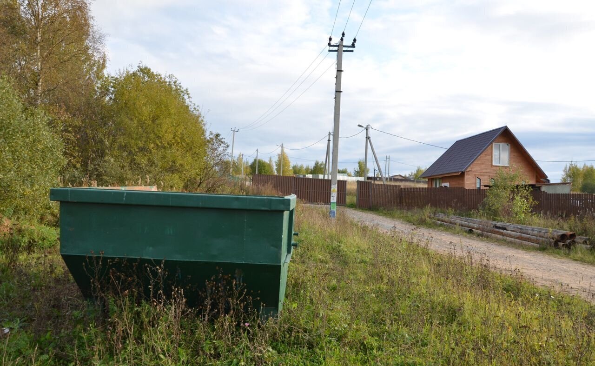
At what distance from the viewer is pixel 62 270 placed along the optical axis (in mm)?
6363

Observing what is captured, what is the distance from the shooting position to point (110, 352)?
12.3ft

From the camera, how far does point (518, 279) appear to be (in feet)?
23.5

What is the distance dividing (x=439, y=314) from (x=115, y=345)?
3432 millimetres

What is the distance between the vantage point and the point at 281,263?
3.78m

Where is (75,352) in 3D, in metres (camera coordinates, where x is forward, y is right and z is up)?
(3.57, -1.79, -1.36)

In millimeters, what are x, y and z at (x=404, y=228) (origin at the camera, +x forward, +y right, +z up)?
(16922, 4069, -1720)

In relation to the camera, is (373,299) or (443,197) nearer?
(373,299)

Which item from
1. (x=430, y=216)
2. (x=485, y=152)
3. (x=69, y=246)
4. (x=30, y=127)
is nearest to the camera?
(x=69, y=246)

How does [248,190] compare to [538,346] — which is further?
[248,190]

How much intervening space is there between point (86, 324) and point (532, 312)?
4794 mm

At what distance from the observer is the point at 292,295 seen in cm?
544

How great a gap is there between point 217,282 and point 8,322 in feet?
6.93

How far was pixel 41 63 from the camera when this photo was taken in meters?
19.2

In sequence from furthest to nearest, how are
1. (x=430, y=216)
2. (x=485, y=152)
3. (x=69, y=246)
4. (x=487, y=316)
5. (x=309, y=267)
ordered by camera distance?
(x=485, y=152), (x=430, y=216), (x=309, y=267), (x=487, y=316), (x=69, y=246)

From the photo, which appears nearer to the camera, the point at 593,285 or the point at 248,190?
the point at 593,285

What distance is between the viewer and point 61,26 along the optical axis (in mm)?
19672

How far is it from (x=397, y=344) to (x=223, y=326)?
1.64 m

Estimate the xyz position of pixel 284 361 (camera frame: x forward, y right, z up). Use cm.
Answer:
(379, -11, -152)

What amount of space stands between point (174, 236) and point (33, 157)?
361 inches

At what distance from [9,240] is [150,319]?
661cm

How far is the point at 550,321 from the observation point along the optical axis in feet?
15.9

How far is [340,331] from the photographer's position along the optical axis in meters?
4.30
